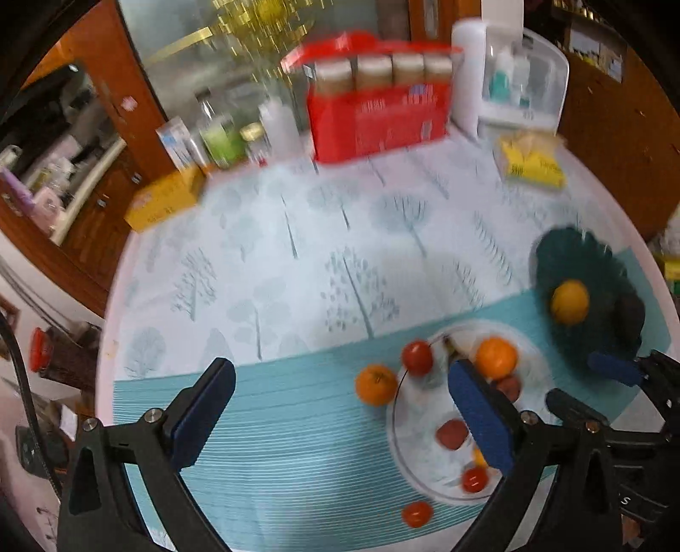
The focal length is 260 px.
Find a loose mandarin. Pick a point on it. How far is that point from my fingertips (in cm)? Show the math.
Where the fingertips would meet: pixel (338, 355), depth ≈ 13.1 cm
Loose mandarin: pixel (376, 384), depth ≈ 22.1 cm
Forward = object depth − fingertip depth = 22.1 − 13.1 = 9.0 cm
Right of the fingertips ≈ 3.4 cm
Down from the fingertips ≈ 5.2 cm
Straight-line distance = √(forward² + right² + down²) = √(9.0² + 3.4² + 5.2²) = 10.9 cm
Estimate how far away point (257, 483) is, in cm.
20.7
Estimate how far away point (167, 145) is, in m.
0.432
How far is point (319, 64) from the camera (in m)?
0.270
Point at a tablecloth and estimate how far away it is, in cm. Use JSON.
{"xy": [298, 263], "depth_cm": 33.8}
